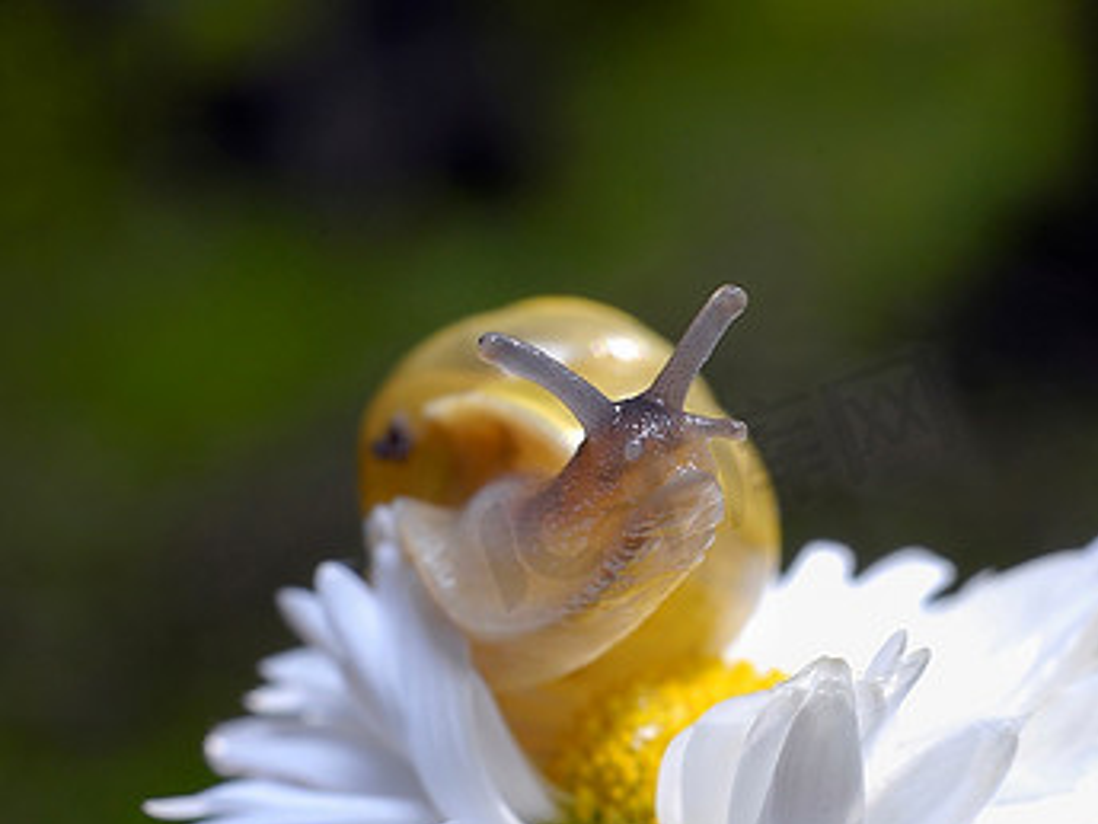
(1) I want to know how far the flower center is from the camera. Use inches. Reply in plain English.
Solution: The camera sees the flower center at a depth of 4.2 inches.
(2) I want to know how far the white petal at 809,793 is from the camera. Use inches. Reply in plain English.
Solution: The camera sees the white petal at 809,793 at a depth of 3.6 inches.
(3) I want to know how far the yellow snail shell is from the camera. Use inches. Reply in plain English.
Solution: The camera sees the yellow snail shell at a depth of 3.9 inches.
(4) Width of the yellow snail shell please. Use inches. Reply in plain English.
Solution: In reality, the yellow snail shell is 0.7 inches wide.
